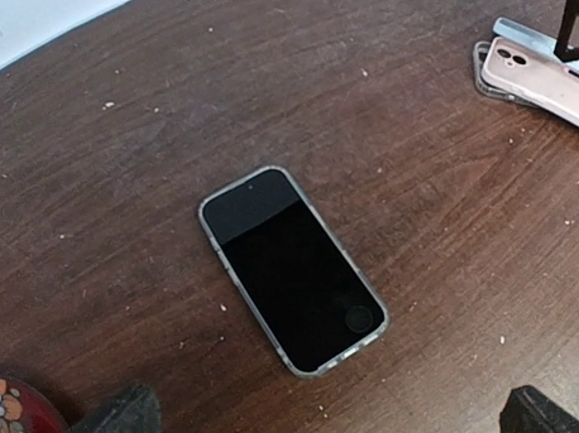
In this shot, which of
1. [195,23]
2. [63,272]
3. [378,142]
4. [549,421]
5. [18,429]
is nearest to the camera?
[549,421]

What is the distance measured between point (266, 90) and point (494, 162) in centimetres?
21.6

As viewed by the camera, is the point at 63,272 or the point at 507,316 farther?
the point at 63,272

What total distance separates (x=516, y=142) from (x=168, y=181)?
305mm

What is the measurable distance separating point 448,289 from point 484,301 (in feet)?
0.095

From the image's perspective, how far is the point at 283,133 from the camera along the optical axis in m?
0.356

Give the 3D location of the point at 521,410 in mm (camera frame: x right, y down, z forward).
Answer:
(53, 46, 82)

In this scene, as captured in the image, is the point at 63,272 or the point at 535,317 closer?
the point at 535,317

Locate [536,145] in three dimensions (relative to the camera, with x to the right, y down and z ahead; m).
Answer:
(0.225, -0.063, 0.339)

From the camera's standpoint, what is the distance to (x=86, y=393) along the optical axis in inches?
10.27

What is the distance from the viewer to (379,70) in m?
0.388

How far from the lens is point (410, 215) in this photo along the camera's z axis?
0.314 meters

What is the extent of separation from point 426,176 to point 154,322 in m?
0.236

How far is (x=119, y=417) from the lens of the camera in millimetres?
81

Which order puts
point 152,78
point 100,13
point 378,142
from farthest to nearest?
1. point 100,13
2. point 152,78
3. point 378,142

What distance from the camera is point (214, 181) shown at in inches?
13.27

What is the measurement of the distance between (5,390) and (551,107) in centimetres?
51.3

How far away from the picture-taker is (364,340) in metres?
0.264

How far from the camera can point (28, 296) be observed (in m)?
0.296

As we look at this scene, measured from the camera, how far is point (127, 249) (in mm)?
312

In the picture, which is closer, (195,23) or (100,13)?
(195,23)

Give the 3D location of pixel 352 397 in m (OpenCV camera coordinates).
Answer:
(0.038, 0.116, 0.254)

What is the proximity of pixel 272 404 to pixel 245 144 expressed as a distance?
206mm
